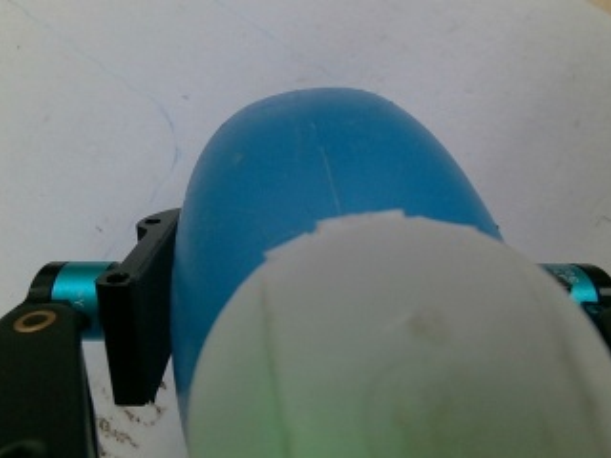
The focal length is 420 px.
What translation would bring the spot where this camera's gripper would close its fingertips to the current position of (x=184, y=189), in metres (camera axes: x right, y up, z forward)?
(-0.069, 0.029, 0.112)

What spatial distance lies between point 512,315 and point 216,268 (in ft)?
0.17

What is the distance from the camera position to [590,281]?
0.329 ft

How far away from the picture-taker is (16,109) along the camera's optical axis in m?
0.23

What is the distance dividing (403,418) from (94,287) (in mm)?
70

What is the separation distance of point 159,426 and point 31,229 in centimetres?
12.9

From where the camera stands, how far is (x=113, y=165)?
0.747 feet

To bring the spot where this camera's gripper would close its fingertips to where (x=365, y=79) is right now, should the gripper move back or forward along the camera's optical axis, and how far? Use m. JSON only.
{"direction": "forward", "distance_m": 0.122}

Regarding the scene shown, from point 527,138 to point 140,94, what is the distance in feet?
0.71

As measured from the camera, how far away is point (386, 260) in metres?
0.07

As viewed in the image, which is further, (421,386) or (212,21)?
(212,21)

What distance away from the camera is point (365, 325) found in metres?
0.06

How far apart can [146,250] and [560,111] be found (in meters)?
0.23

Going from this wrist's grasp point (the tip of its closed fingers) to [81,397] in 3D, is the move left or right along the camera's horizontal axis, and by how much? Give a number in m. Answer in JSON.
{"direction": "left", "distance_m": 0.036}

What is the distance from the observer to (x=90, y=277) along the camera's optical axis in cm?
9.2

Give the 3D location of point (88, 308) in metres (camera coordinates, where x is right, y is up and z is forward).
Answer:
(-0.048, -0.018, 0.088)

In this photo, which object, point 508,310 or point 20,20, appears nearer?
point 508,310

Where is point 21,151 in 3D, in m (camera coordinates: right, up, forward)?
(-0.165, 0.045, 0.228)

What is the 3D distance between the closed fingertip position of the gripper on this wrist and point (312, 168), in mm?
33

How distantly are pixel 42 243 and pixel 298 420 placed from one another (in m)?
0.22

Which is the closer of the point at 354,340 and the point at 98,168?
the point at 354,340

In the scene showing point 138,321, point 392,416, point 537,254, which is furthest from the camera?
point 537,254

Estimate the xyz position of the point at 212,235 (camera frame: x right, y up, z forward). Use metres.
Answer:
(-0.019, -0.001, 0.086)

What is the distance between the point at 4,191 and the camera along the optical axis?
0.23 metres

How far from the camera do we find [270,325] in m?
0.07

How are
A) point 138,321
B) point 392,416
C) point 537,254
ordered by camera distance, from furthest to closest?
point 537,254 → point 138,321 → point 392,416

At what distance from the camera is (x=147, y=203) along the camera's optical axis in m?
0.23
